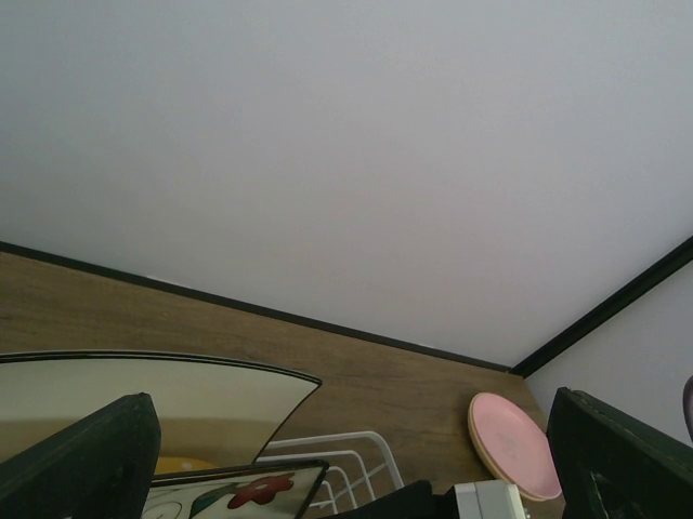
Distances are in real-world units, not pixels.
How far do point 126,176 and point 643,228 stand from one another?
894mm

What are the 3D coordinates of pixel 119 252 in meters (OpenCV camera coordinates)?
(-0.311, -0.014, 0.566)

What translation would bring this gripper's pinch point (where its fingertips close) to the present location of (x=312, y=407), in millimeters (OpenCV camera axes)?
(-55, 167, 499)

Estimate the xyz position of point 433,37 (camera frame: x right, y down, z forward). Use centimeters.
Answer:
(9.3, -25.5, 47.5)

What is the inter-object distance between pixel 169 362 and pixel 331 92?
14.33 inches

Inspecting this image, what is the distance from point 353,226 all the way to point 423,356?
35.1 centimetres

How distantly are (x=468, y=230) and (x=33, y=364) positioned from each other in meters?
0.616

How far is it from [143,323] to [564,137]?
0.637m

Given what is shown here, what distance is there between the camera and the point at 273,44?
1.447ft

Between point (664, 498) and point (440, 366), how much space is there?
32.43 inches

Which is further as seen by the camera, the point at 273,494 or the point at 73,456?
the point at 273,494

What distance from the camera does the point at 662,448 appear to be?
6.5cm

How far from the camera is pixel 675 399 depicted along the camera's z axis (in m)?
0.821

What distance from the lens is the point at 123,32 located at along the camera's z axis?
401mm

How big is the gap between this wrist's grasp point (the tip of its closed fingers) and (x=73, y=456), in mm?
53

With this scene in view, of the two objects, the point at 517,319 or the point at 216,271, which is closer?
the point at 216,271

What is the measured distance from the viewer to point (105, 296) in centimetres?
52.5

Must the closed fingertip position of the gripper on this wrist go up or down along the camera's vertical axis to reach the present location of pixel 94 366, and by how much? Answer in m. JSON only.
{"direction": "down", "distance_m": 0.020}

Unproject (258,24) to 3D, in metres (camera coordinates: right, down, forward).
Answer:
(-0.094, -0.241, 0.424)

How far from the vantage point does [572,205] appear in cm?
72.2

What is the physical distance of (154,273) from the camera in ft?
1.975

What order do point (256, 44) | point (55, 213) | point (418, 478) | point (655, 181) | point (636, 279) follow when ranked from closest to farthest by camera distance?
point (256, 44) → point (55, 213) → point (418, 478) → point (655, 181) → point (636, 279)

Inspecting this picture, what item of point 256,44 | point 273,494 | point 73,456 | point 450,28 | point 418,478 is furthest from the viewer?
point 418,478

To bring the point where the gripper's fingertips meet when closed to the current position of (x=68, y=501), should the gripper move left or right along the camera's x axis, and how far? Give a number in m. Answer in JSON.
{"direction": "left", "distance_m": 0.046}

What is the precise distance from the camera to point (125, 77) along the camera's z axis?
427 mm

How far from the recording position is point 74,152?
46.4 centimetres

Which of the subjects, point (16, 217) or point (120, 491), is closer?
point (120, 491)
